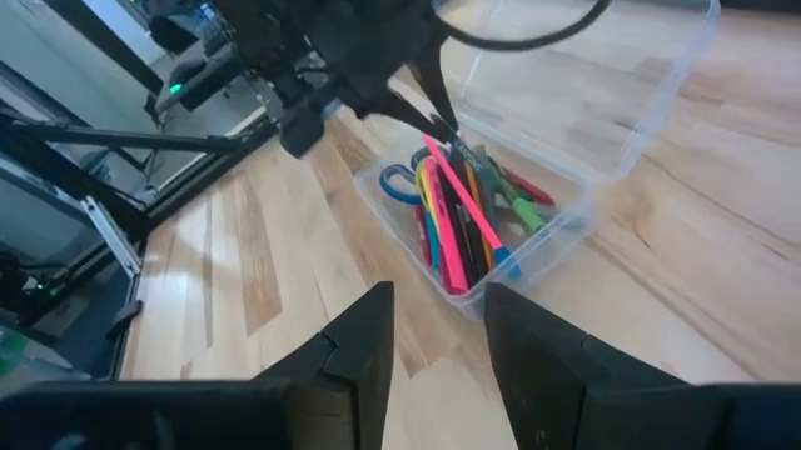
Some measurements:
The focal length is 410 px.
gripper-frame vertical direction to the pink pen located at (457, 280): Down.
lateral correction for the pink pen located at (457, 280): 2.8 cm to the right.
